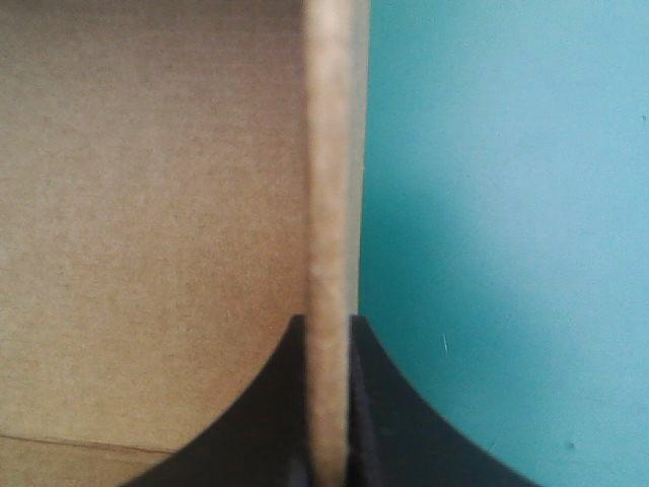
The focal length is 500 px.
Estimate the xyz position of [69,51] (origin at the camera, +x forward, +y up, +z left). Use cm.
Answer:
(15.2, 5.1, 7.6)

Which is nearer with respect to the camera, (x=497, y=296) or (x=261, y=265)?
(x=261, y=265)

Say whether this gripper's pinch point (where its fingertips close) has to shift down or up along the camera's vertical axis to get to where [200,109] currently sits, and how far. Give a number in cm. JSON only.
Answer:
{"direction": "up", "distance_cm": 6.5}

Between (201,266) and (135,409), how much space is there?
0.189 ft

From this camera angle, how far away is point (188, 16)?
0.147 meters

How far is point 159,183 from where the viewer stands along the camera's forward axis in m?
0.156

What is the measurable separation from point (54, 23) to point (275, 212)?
87 millimetres

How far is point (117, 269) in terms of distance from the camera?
163mm

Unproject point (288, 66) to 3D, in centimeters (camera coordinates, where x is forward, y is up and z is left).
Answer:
(14.5, 4.4, 1.0)

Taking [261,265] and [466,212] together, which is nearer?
[261,265]

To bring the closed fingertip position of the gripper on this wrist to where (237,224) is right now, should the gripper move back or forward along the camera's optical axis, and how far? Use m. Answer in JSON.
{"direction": "forward", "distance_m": 0.035}

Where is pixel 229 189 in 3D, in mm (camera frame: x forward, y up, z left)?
(155, 10, 29)

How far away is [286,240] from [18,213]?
0.089m

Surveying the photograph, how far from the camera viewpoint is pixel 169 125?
0.153m

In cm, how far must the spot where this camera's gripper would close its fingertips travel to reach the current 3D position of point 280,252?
4.4

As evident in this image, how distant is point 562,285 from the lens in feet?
0.864

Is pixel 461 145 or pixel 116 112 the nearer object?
pixel 116 112

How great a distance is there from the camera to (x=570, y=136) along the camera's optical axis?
0.273 meters

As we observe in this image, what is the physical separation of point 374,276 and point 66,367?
6.73 inches

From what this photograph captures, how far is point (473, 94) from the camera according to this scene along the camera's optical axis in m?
0.293

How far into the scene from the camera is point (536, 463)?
256mm

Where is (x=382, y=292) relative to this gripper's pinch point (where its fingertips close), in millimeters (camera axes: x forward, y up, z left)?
(170, -10, -33)

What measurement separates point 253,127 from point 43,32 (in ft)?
0.229

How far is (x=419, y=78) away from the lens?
30.4 centimetres

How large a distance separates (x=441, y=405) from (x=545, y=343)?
64mm
